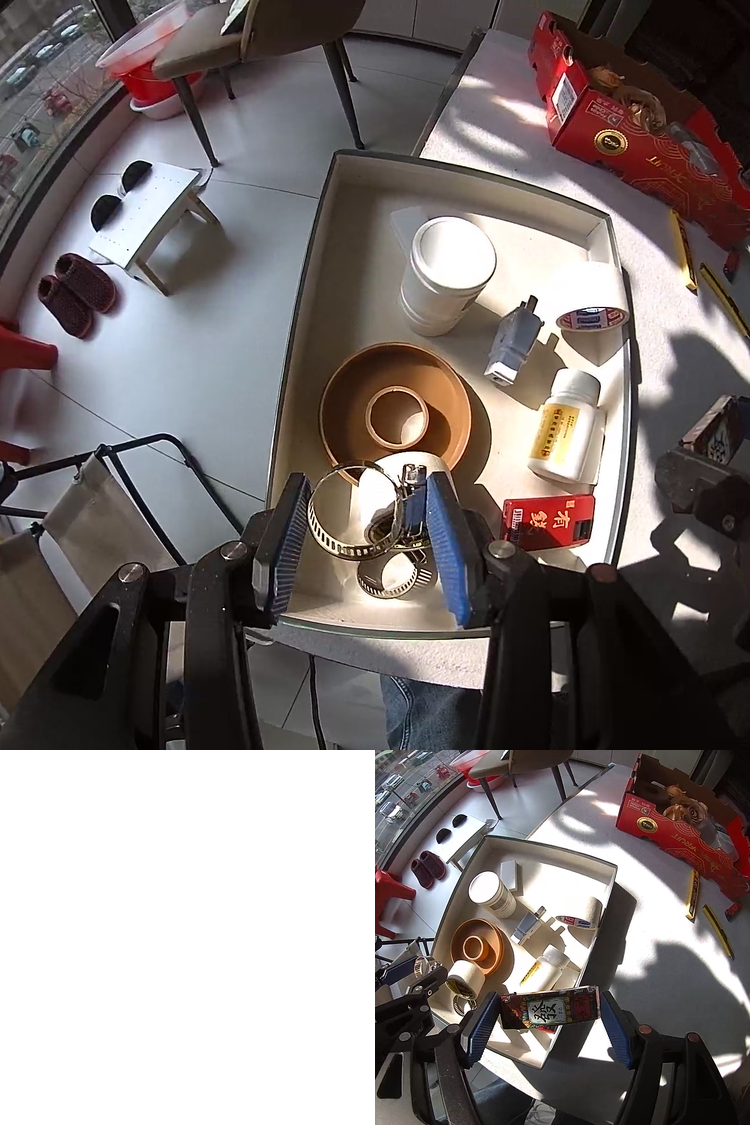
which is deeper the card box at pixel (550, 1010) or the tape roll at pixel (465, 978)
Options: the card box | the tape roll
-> the tape roll
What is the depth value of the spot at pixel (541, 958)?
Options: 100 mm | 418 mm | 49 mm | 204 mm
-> 204 mm
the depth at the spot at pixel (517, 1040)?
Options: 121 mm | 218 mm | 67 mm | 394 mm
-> 218 mm
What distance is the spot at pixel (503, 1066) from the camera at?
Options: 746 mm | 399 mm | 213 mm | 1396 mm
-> 213 mm
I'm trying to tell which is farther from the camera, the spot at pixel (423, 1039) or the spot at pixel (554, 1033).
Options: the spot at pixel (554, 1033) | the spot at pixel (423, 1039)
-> the spot at pixel (554, 1033)
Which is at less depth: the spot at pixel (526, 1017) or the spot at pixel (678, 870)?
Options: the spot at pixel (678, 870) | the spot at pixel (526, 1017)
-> the spot at pixel (526, 1017)
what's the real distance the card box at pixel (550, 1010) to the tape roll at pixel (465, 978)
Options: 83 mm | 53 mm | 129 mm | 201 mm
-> 129 mm
